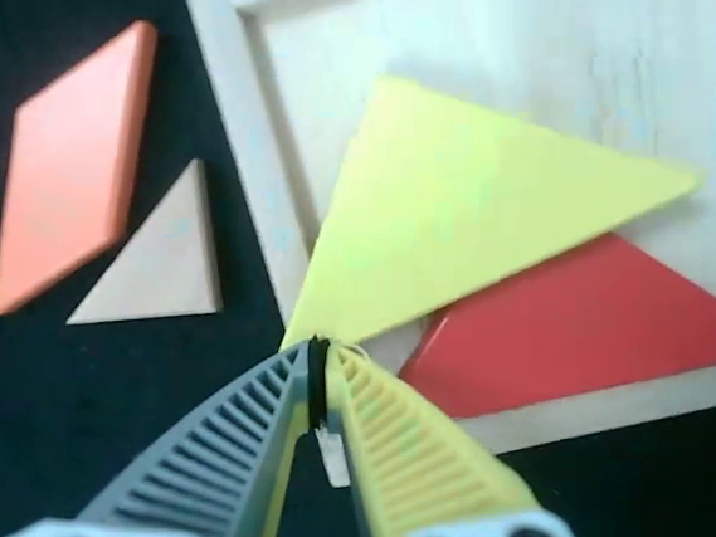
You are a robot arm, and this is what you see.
Need depth of the yellow triangle at (472, 221) from the camera. Measure in m. -> 0.120 metres or so.
Can you tell how far the orange parallelogram at (71, 165) is from the camera, in m? -> I'd estimate 0.124 metres.
how far is it the orange parallelogram at (71, 165) to the red triangle at (585, 322)
Measure in m. -> About 0.117 metres, straight-line.
From the camera, how far is the spot at (308, 459), in m? -> About 0.140 metres from the camera.
Estimate depth: the beige triangle at (159, 259). Measure in m. -> I'd estimate 0.126 metres.
what depth is the red triangle at (585, 322) at
Measure in m. -> Close to 0.126 metres.
